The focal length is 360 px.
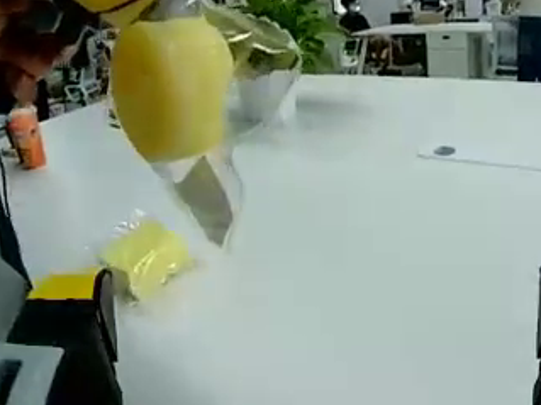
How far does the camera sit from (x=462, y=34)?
2515mm

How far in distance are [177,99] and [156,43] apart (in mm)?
29

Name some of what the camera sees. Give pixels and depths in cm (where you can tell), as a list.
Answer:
- orange bottle (31, 138): 79.9 cm
- yellow silicone block (172, 80): 15.2 cm
- potted plant (311, 34): 75.0 cm
- white table (460, 277): 31.8 cm
- clear plastic bag (204, 188)

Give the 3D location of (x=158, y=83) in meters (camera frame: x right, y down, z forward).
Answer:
(-0.053, -0.052, 0.153)

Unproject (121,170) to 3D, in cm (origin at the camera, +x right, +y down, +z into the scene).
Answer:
(-32.9, -5.5, 73.8)

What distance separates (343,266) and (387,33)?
3390 millimetres

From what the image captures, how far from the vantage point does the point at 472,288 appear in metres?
0.300

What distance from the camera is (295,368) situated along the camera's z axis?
0.911 feet

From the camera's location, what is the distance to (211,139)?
0.172 meters

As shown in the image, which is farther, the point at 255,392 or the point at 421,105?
the point at 421,105

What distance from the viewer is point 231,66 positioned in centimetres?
16.4

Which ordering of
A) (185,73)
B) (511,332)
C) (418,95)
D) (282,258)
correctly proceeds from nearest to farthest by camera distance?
(185,73) < (511,332) < (282,258) < (418,95)

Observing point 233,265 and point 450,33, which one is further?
point 450,33

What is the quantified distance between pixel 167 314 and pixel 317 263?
0.173 m

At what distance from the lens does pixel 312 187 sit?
0.544m

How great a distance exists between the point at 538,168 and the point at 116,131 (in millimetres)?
1090

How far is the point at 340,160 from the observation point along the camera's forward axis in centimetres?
61.4

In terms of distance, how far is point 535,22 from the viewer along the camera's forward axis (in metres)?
1.820
